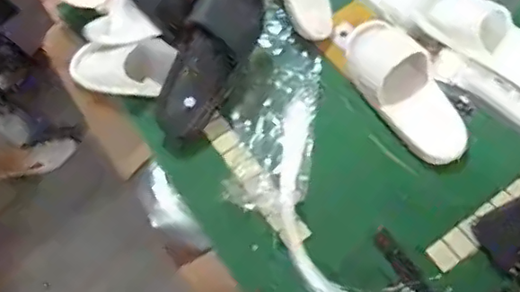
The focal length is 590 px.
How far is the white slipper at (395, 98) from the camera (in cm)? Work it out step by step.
Edges: (338, 25), (449, 164)
True size parallel to the image plane: about 28.0 cm
Size in pixels = sqrt((449 - 338)^2 + (164 - 25)^2) = 178 px
Distance = focal length * true size / size in pixels = 590 * 28.0 / 178 = 92.8 cm
